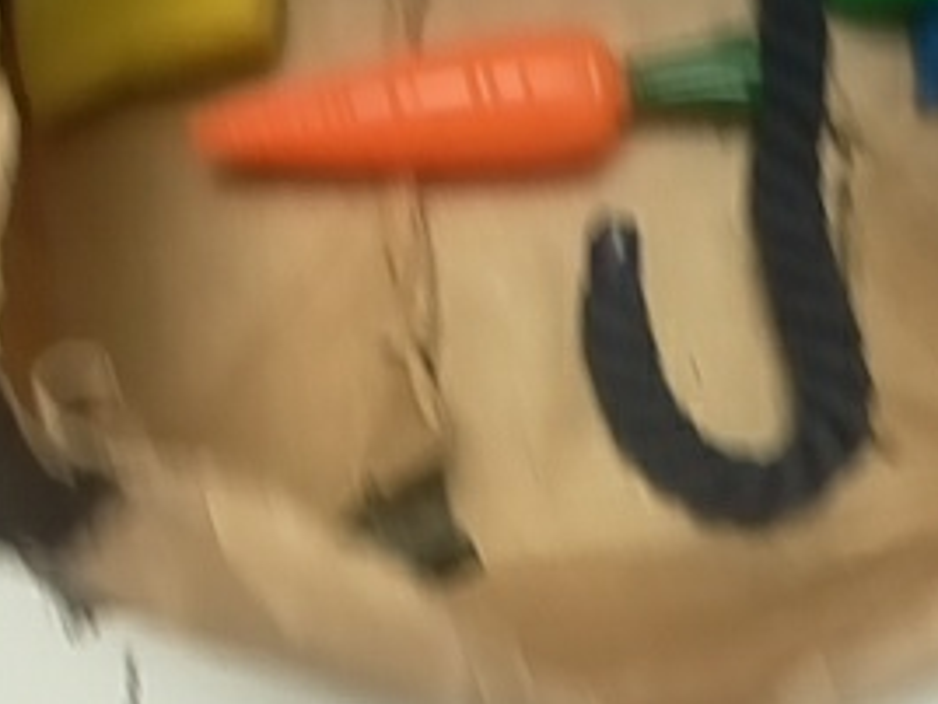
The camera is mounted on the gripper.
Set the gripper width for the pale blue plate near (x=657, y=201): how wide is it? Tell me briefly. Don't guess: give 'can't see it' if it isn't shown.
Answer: can't see it
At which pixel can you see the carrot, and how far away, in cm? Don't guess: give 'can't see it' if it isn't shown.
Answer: (x=414, y=106), 24.8 centimetres
